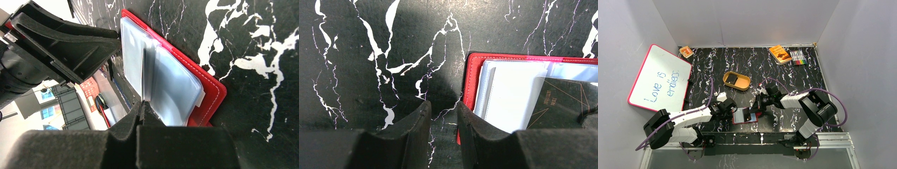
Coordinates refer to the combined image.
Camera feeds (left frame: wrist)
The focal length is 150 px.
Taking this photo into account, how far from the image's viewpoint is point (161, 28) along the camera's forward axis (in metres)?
0.142

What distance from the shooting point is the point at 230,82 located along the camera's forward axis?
3.85 inches

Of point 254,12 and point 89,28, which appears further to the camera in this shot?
point 89,28

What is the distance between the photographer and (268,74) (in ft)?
0.252

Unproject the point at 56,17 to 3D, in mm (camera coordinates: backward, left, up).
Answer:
(-210, 129, 95)

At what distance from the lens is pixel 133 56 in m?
0.187

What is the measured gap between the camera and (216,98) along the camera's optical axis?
10.8 centimetres

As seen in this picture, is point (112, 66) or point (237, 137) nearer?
point (237, 137)

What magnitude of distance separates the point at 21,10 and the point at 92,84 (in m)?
0.615

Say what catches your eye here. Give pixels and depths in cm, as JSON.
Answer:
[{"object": "red cover", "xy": [208, 95], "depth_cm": 11.3}, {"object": "card", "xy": [143, 76], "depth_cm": 17.3}]

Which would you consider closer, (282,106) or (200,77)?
(282,106)

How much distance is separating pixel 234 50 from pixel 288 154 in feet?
0.210

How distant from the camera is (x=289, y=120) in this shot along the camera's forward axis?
7.6 centimetres

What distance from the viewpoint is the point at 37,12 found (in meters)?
0.194

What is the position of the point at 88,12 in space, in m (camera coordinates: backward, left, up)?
(-0.381, 0.155, 0.184)

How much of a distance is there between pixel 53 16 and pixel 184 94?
0.207 metres

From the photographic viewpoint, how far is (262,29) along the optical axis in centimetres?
7.2

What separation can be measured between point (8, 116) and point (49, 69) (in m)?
3.284
